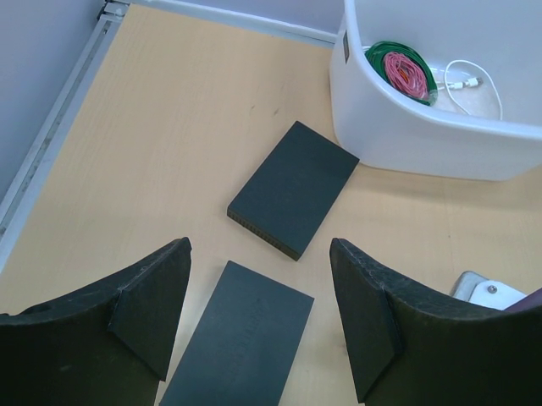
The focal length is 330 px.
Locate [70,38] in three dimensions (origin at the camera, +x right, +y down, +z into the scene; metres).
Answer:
(-0.291, -0.243, 0.470)

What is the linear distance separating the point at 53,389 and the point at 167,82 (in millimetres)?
460

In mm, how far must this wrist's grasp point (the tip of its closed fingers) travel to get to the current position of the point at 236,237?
238

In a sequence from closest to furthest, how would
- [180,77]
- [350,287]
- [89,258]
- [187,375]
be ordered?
[350,287] → [187,375] → [89,258] → [180,77]

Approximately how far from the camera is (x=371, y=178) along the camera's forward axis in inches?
17.70

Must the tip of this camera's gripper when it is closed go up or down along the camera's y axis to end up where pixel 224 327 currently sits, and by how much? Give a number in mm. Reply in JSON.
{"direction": "down", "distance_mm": 100}

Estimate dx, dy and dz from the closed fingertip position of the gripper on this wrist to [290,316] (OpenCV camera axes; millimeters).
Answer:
(23, 94, 184)

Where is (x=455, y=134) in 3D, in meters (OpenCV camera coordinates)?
(0.195, -0.078, 0.353)

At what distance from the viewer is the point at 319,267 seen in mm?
386

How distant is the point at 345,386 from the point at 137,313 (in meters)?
0.311

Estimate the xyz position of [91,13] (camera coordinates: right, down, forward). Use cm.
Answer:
(-27.9, -30.0, 50.4)

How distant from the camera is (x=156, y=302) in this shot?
10.6cm

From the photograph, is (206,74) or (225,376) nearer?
(225,376)

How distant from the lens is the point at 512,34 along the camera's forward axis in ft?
1.646

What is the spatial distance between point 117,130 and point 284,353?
32.8 centimetres

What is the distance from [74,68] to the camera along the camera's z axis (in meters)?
0.468

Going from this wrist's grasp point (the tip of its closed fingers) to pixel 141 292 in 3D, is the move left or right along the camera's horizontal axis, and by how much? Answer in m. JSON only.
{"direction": "left", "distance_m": 0.032}

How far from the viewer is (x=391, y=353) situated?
0.074 meters

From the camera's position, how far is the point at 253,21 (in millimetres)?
550

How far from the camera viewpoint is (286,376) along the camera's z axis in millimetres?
311

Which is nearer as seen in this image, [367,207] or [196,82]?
[367,207]

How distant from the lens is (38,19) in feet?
1.323

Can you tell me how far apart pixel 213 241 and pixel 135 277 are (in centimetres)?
28.3

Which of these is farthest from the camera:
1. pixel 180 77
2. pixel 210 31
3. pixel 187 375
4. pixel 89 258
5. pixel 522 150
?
pixel 210 31

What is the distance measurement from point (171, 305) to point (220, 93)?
15.67 inches

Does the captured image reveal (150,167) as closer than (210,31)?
Yes

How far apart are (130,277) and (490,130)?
357mm
